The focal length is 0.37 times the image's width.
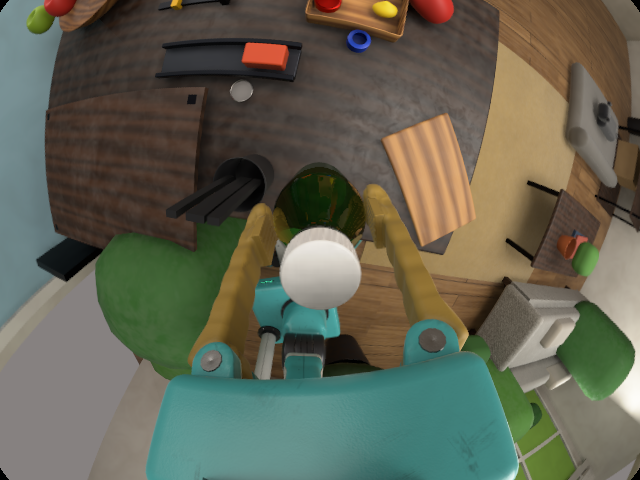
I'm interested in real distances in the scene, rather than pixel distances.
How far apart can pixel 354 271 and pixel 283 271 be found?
29 millimetres

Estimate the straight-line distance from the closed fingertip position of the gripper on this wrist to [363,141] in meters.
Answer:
0.419

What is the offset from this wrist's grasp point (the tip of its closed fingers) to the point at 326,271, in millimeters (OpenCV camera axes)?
(3, 32, -81)

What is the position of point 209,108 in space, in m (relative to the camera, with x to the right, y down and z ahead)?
(-0.268, -0.319, 0.470)

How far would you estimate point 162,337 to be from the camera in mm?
503

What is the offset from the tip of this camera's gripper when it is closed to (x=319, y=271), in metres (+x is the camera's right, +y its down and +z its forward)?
(0.001, 0.032, -0.081)

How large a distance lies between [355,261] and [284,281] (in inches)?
1.19

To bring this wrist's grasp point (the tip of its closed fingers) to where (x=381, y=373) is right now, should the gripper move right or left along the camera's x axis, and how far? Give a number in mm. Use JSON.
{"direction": "right", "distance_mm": 17}

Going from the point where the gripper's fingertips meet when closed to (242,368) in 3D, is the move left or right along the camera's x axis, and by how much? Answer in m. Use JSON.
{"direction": "left", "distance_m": 0.028}

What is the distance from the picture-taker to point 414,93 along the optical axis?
0.467 metres

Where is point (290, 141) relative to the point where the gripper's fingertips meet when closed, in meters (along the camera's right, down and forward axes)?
(-0.068, -0.210, 0.341)

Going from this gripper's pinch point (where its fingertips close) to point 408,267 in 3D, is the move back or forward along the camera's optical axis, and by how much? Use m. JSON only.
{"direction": "back", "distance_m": 0.077}

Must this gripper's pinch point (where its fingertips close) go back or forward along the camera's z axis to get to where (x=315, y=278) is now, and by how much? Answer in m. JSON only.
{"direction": "back", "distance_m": 0.080}

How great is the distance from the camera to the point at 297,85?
1.510 ft

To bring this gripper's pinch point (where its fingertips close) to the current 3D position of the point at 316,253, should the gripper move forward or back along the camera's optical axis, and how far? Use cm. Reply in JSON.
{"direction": "back", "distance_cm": 8.4}

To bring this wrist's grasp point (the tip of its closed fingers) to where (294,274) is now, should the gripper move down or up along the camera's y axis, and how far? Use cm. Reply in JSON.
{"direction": "down", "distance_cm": 3.3}

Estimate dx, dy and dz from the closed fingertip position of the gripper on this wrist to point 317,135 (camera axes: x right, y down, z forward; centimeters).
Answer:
(-0.5, -22.3, 33.7)

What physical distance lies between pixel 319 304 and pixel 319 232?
3.1 cm

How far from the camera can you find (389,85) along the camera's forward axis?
461 mm

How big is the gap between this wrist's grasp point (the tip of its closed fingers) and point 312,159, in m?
0.400
